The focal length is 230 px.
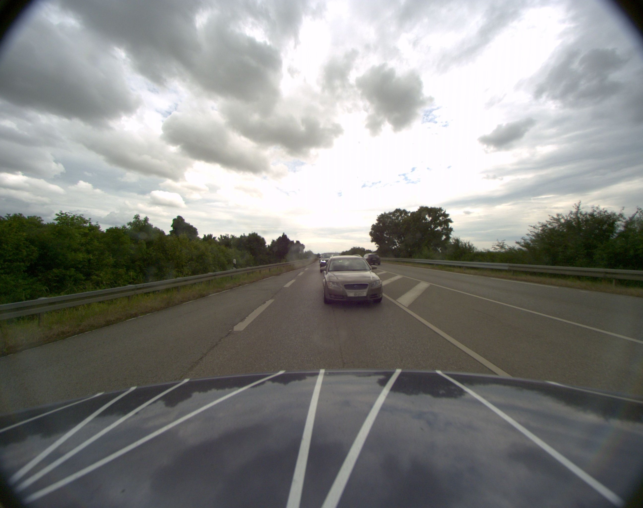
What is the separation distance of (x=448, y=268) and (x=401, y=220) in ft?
79.5

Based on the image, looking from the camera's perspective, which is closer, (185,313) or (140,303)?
(185,313)

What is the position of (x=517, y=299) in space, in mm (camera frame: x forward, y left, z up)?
(7259, -6262, -1374)

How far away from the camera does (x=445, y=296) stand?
26.3 ft

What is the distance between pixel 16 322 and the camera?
179 inches

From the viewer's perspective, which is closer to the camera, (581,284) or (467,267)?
(581,284)

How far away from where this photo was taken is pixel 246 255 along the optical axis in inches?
1525

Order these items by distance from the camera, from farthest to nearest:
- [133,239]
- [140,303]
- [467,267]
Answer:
[133,239]
[467,267]
[140,303]

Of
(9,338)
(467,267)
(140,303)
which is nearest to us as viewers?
(9,338)

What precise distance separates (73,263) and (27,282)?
2130 mm

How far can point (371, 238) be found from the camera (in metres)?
46.1

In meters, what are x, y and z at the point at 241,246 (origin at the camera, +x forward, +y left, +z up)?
(57.93, 20.75, 2.64)

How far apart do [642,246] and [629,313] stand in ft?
17.5

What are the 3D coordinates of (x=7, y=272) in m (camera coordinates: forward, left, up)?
(10.06, 14.07, -0.72)

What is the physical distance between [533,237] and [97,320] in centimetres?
1950

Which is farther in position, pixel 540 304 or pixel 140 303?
pixel 140 303

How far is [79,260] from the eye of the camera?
506 inches

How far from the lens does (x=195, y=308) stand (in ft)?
24.7

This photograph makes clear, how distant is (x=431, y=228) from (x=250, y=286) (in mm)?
31984

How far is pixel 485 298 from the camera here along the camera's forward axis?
764 cm

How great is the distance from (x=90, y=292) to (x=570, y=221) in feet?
78.6

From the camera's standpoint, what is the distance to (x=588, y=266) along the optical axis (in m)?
9.88

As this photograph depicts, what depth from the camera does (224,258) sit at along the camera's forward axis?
29818 millimetres
